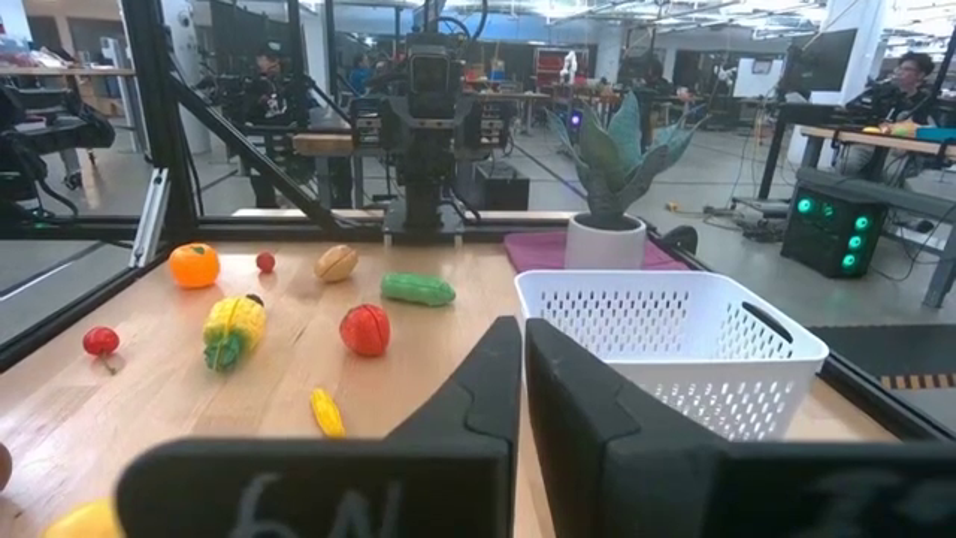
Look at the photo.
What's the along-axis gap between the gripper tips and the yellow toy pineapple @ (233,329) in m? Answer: about 0.283 m
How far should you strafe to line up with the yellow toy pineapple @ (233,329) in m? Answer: 0.225 m left
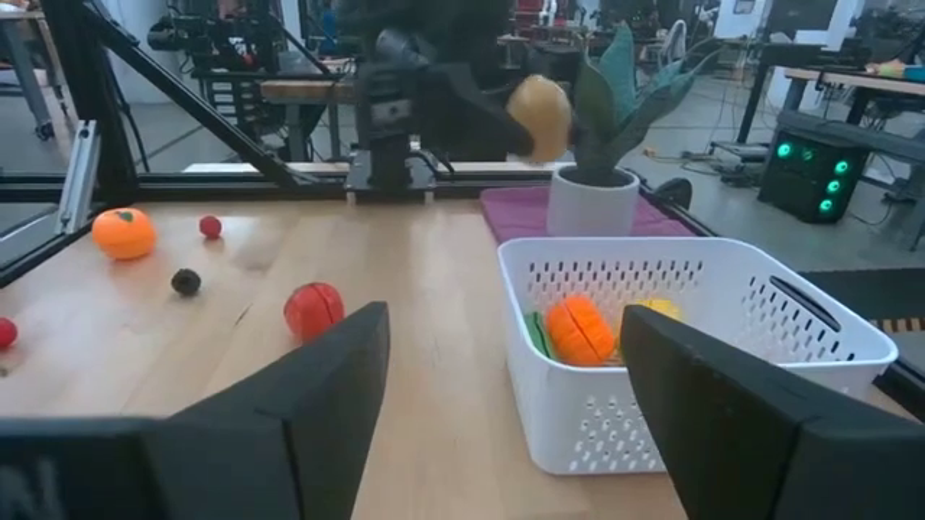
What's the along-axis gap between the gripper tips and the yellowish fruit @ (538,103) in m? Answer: about 0.205 m
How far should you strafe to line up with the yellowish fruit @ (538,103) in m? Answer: 0.036 m right
